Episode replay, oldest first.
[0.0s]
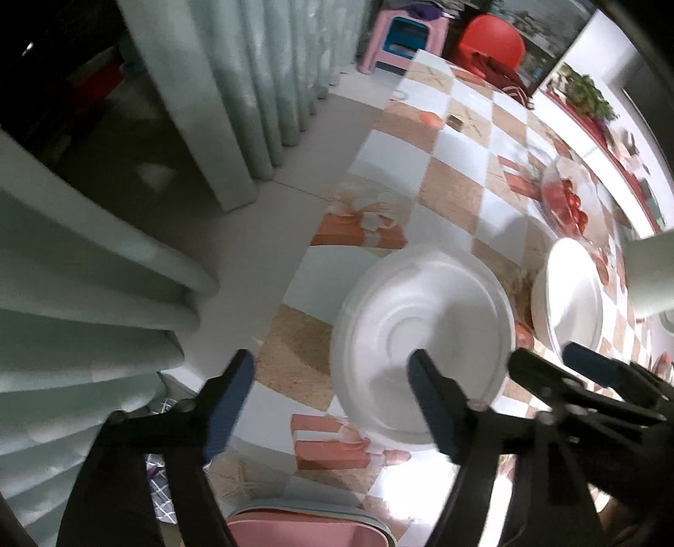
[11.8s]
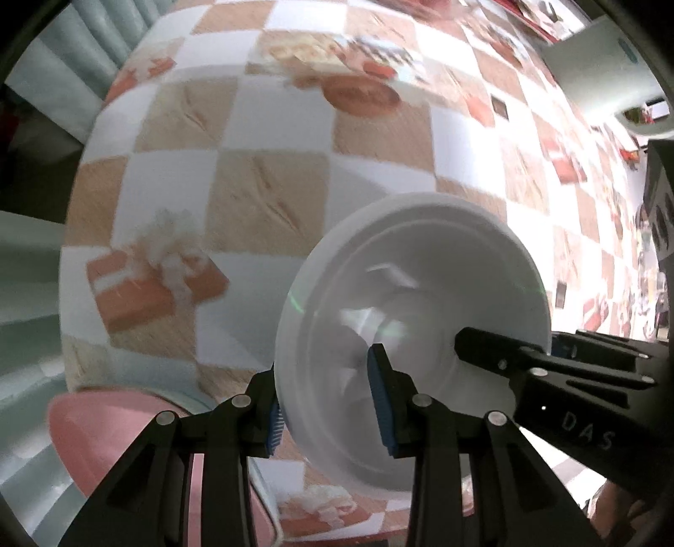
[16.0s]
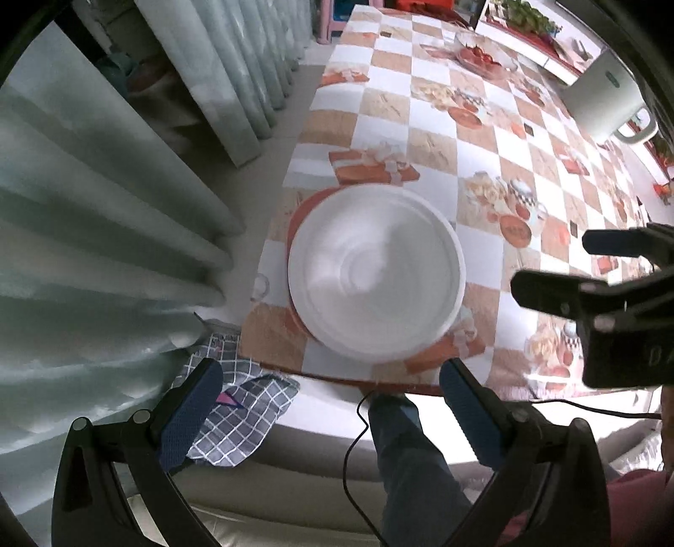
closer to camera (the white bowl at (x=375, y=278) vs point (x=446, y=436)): white bowl at (x=375, y=278)
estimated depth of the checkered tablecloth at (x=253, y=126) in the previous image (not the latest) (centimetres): 14
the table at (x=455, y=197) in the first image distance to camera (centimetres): 22
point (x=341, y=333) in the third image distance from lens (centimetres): 20
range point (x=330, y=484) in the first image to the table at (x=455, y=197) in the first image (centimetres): 28
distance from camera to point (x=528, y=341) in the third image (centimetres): 22
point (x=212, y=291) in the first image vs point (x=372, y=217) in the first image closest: point (x=372, y=217) in the first image
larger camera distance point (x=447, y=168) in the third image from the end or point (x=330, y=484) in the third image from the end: point (x=447, y=168) in the third image from the end
